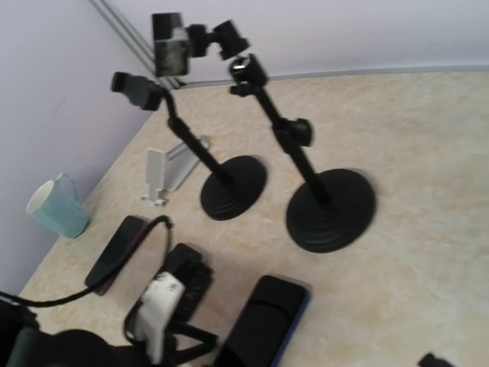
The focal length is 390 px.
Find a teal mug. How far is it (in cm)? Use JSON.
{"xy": [56, 209], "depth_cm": 71.3}
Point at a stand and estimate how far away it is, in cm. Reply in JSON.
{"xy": [233, 187], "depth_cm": 56.4}
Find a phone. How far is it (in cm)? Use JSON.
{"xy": [260, 334], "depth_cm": 39.9}
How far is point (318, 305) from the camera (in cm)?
39.3
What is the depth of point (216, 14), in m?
0.707
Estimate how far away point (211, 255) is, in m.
0.526
